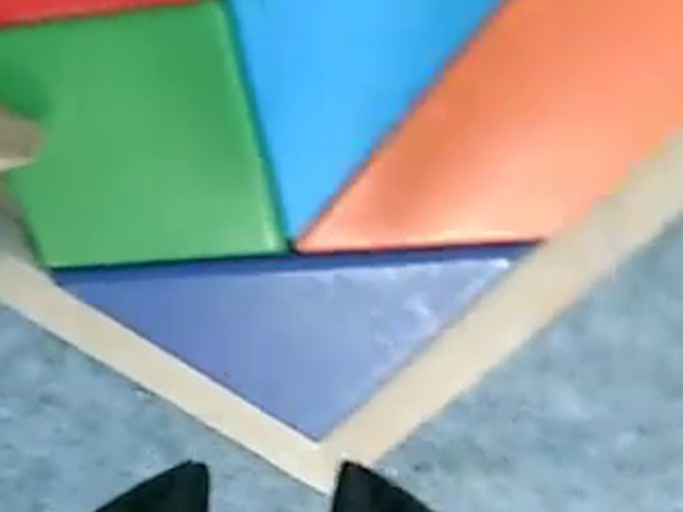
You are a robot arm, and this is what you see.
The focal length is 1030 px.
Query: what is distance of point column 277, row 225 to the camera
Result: Roughly 13.5 centimeters
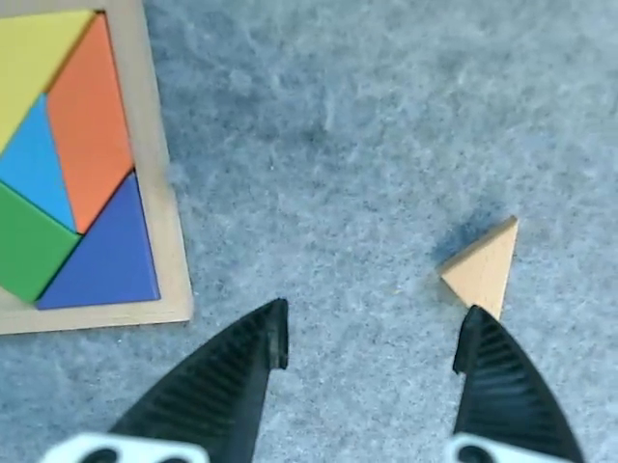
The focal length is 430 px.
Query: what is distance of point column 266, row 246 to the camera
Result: Roughly 16.9 centimeters
